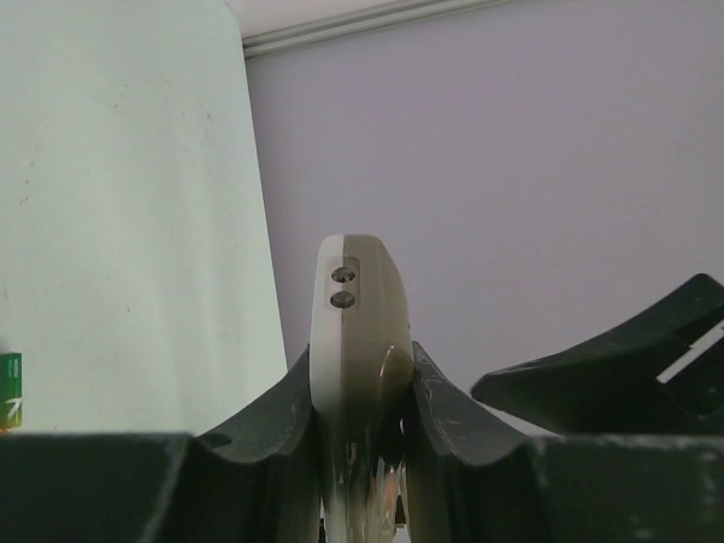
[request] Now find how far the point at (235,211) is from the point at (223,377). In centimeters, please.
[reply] A straight line from the point at (223,377) to the point at (235,211) would be 23.8 centimeters long.
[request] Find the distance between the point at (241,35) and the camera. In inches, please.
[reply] Looking through the camera, the point at (241,35) is about 32.8 inches away.
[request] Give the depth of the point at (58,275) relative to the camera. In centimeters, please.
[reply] Along the camera's viewing axis, the point at (58,275) is 32.5 centimeters out.
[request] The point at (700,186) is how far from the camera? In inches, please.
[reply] Measured from the camera, the point at (700,186) is 28.9 inches away.
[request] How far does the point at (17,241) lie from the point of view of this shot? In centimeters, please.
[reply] Measured from the camera, the point at (17,241) is 29.7 centimeters away.
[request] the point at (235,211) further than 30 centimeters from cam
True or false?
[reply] true
